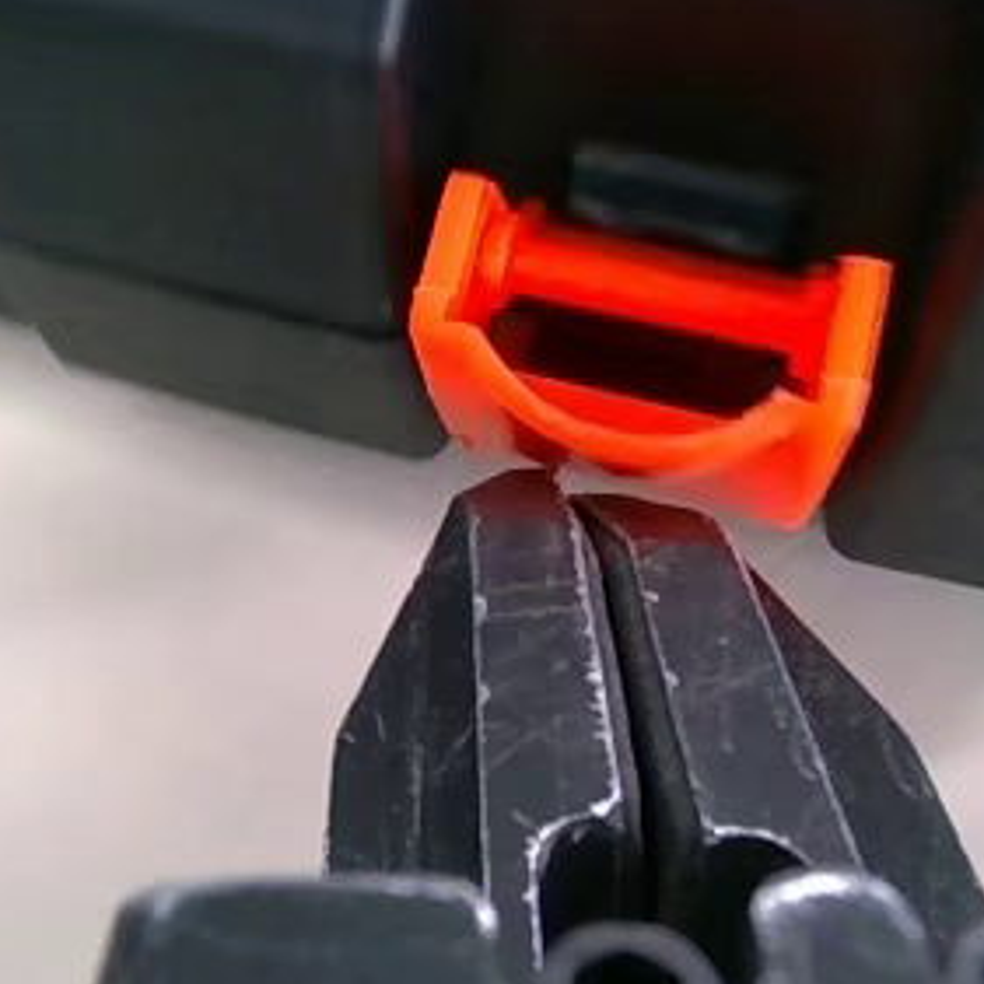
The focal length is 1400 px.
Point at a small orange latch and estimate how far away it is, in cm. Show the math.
Location: (765, 456)
Edge pixels: (413, 303), (865, 399)
Size in the image = √((865 - 413)² + (399 - 303)²) = 462 px
Physical size ≈ 2.8 cm
Depth = focal length · physical size / size in the image = 1400 · 2.8 / 462 = 8.5 cm
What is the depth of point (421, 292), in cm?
8.8
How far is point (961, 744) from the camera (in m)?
0.108
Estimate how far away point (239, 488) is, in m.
0.134
